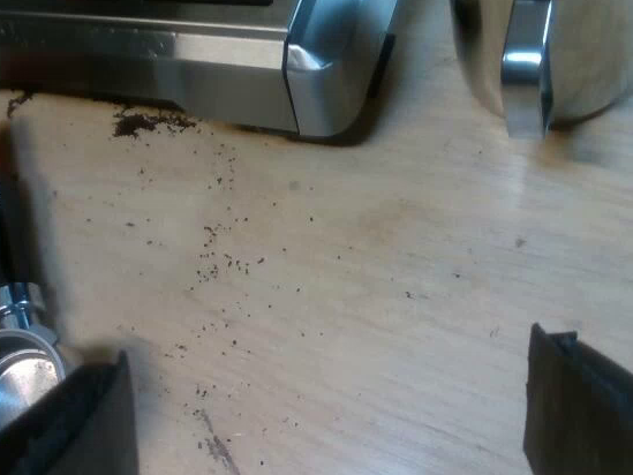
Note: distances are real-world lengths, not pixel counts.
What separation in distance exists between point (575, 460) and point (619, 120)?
229 millimetres

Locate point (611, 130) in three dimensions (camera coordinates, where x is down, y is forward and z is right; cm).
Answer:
(-4.3, 29.1, 12.0)

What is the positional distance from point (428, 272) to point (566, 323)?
0.057 m

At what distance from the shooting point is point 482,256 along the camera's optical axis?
0.285 meters

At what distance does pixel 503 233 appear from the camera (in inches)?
11.29

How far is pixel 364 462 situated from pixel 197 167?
0.542 feet

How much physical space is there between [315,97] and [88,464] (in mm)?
236

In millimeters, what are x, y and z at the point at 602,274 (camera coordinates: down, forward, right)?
(14, 268, 108)

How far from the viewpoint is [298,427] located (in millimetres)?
280

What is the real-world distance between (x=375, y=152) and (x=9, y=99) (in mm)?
225

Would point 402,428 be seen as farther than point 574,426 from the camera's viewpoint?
Yes

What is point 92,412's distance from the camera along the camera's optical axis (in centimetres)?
8.7

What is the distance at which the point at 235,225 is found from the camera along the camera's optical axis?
1.077ft

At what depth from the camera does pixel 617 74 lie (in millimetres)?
279

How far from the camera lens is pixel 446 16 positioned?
0.339 metres

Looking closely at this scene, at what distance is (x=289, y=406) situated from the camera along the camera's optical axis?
11.19 inches

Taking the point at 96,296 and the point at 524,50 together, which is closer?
the point at 524,50

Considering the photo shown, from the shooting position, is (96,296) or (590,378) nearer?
(590,378)

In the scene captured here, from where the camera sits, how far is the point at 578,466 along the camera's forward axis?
9.4 cm

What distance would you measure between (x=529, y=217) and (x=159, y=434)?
0.584 ft

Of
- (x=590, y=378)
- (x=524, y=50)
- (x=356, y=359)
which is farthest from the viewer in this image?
(x=356, y=359)

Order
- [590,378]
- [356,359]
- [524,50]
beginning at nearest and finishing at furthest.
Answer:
[590,378] < [524,50] < [356,359]

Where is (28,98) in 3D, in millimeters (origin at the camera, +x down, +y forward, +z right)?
(-79, 406, -164)
